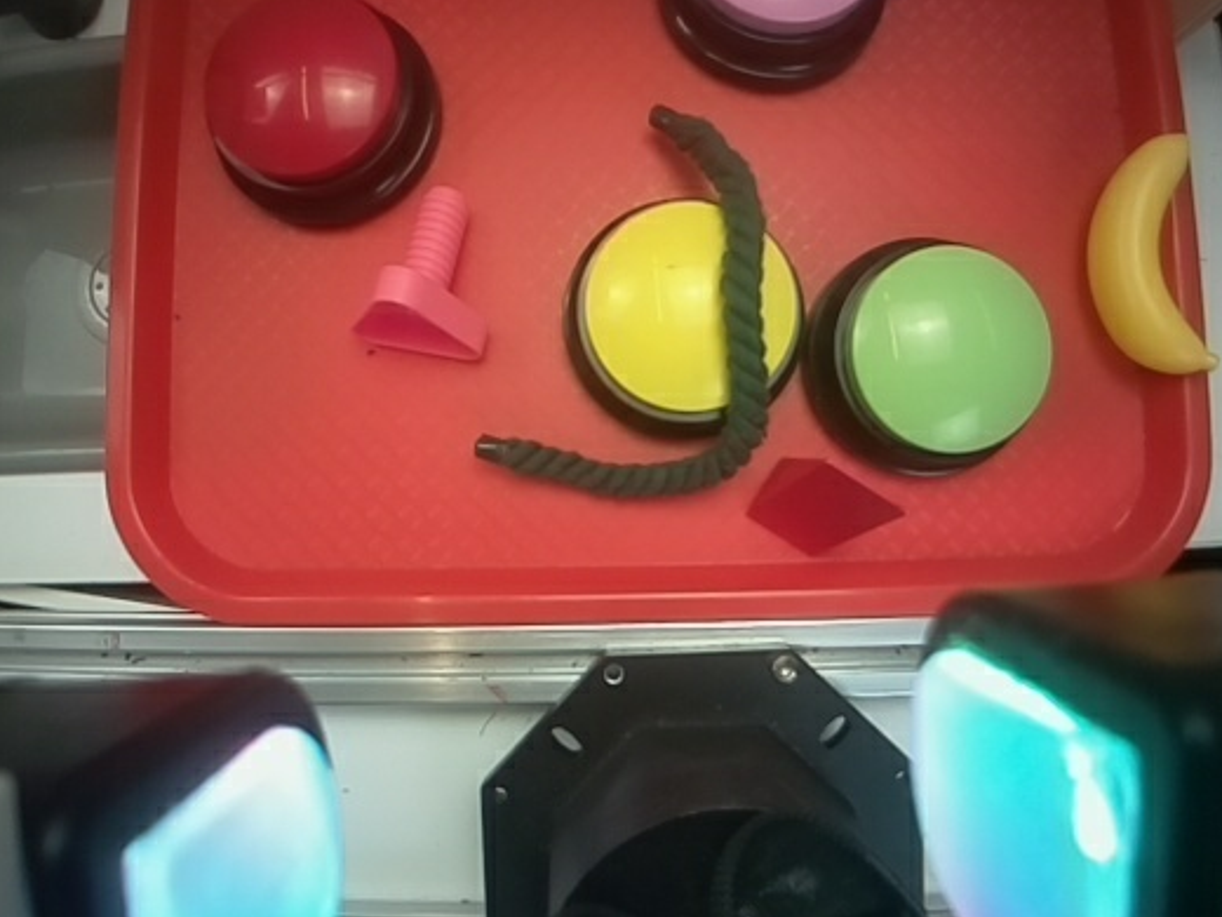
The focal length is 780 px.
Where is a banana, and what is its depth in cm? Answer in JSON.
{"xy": [1147, 257], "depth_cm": 28.6}
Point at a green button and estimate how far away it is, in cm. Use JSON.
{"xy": [948, 349], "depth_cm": 26.1}
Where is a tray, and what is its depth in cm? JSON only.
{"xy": [222, 549], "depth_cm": 28.5}
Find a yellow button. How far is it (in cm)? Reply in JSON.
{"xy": [687, 304], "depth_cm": 25.4}
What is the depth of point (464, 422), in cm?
29.0
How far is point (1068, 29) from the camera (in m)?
0.306
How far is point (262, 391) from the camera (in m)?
0.288
